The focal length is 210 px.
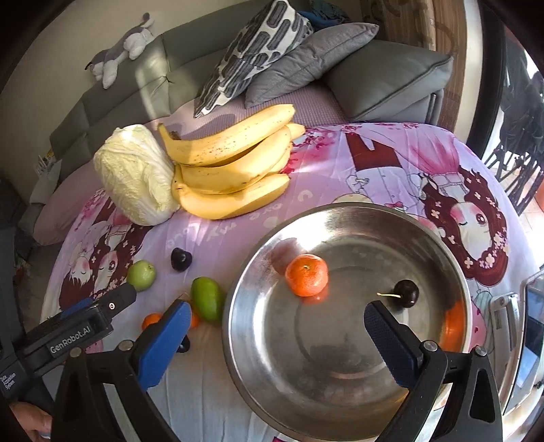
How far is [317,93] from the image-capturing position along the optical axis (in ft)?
1.468

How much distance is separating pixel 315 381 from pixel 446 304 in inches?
5.82

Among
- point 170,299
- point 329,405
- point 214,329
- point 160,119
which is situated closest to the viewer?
point 329,405

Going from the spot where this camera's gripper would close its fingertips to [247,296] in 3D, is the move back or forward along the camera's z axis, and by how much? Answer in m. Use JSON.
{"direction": "forward", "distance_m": 0.068}

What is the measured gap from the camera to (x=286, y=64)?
0.382 meters

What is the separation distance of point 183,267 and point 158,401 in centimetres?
17.8

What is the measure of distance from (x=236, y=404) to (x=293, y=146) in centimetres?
39.2

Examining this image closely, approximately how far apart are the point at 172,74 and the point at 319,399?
127.2 cm

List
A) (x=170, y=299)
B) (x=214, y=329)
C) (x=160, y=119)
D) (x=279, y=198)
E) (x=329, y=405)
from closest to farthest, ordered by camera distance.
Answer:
(x=329, y=405) → (x=214, y=329) → (x=170, y=299) → (x=279, y=198) → (x=160, y=119)

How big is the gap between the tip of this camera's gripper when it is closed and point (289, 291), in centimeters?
8.5

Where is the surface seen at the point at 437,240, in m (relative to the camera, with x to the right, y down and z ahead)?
(0.164, 0.001, 0.165)

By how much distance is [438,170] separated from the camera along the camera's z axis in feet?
0.805

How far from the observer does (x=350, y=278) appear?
0.204 metres

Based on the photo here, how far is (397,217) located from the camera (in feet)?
0.631

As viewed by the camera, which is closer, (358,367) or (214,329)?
(358,367)

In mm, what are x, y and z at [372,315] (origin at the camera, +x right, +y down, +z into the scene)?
(51, 40, 97)

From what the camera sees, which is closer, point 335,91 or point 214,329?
point 214,329

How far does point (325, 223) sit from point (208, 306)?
14.9 cm

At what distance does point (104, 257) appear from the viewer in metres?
0.305

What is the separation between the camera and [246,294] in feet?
0.647

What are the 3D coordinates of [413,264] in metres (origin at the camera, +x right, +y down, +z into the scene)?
(0.147, 0.026, 0.188)

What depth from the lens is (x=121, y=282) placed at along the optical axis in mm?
266

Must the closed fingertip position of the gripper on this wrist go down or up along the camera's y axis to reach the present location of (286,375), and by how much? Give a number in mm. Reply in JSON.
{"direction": "down", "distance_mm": 90}

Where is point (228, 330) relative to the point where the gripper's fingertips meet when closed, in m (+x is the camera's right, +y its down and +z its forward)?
(-0.043, 0.045, 0.042)

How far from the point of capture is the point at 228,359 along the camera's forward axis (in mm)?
156

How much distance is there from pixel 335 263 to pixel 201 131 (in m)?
0.479

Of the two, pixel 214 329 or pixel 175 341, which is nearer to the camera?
pixel 175 341
